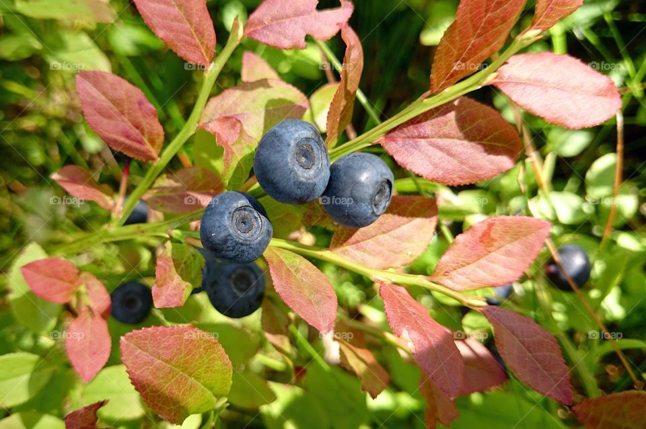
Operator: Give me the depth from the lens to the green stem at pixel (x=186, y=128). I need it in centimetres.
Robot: 8.3
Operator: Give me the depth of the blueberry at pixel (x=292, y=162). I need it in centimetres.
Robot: 6.9
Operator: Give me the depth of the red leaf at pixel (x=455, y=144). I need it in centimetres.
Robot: 7.6
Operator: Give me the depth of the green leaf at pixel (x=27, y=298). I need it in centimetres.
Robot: 9.7
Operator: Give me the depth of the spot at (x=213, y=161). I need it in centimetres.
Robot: 9.8
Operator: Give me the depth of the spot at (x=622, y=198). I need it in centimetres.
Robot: 12.5
